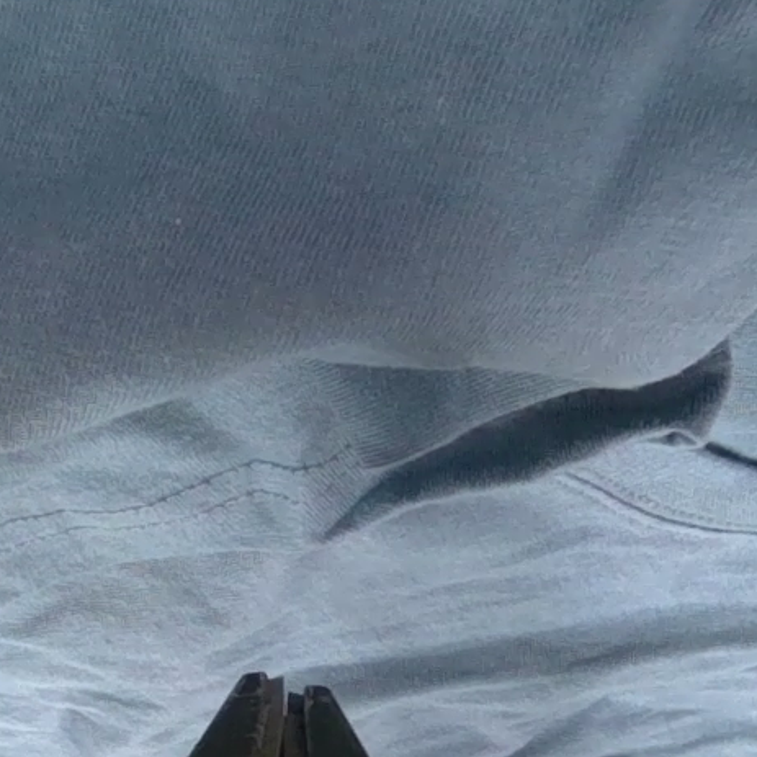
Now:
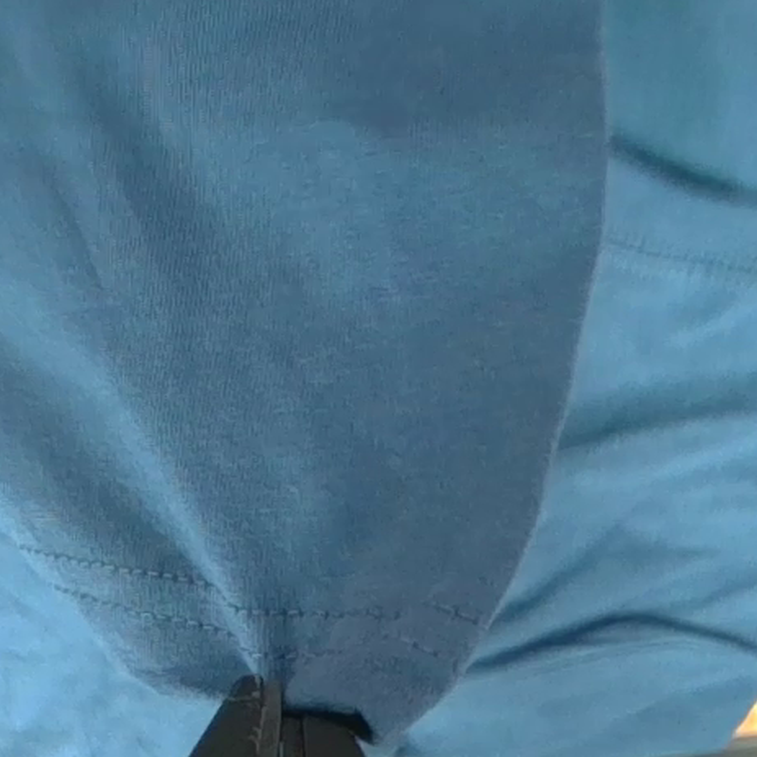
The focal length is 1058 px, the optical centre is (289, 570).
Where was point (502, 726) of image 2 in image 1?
out of view
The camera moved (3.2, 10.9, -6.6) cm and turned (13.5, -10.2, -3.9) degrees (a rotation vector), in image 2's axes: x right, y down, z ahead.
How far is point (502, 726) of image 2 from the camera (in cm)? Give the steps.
Same point in image 1: out of view, so can't triangulate
Depth by eye ≈ 36.9 cm
